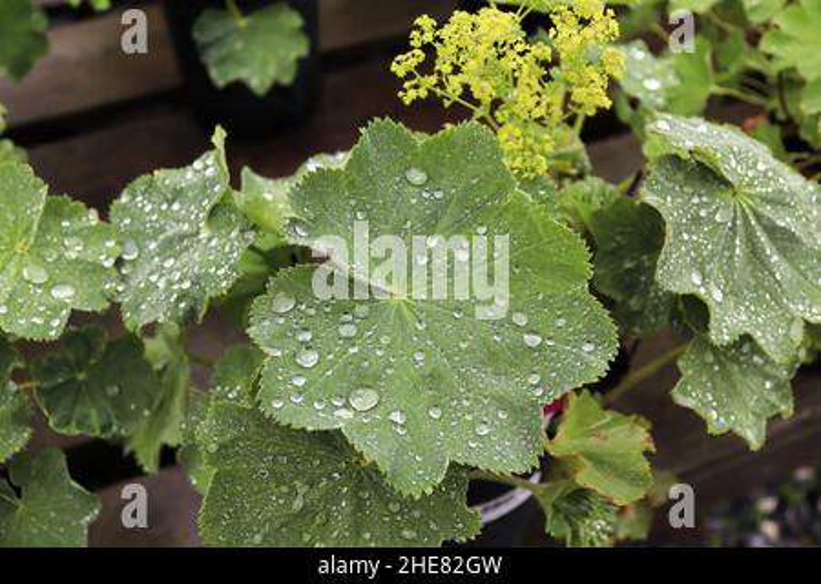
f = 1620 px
Estimate the lady's mantle leaf @ (429, 342)'s real width, not how big it looks in the image. Use a full sentence. A grasp on the lady's mantle leaf @ (429, 342) requires a jaw opening of about 0.099 metres.
Of the lady's mantle leaf @ (429, 342) and the black plastic plant pot @ (504, 513), which one is farther from the camera? Use a full sentence. When the black plastic plant pot @ (504, 513) and the lady's mantle leaf @ (429, 342) are compared by camera distance, the farther is the black plastic plant pot.
Please report the distance between the lens and the green stem @ (643, 375). Use a full sentence. From the viewpoint of this photo, the green stem @ (643, 375) is 0.573 metres away.
